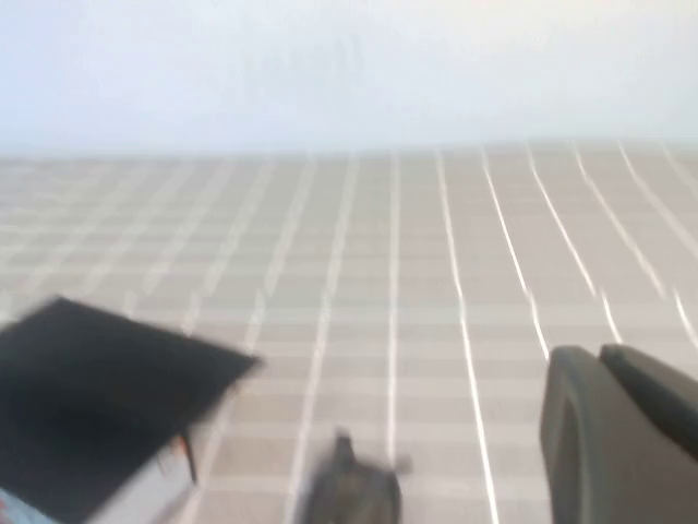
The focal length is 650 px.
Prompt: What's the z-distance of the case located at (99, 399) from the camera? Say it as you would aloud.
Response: Thirty-five centimetres

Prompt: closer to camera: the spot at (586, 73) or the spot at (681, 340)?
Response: The spot at (681, 340)

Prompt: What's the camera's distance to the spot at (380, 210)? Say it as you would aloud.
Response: Sixty-four centimetres

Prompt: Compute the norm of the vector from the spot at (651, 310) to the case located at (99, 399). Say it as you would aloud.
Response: Thirty-seven centimetres

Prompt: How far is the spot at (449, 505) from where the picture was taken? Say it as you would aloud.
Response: Thirty-two centimetres

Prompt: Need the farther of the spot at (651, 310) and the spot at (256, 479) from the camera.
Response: The spot at (651, 310)

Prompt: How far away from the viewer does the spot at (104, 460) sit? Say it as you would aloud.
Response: Thirty-one centimetres

